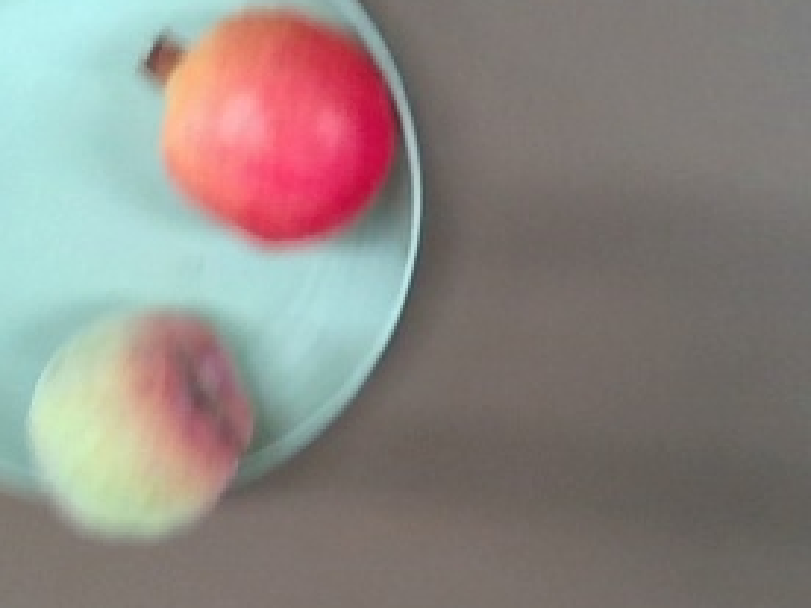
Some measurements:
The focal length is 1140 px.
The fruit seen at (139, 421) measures three inches across.
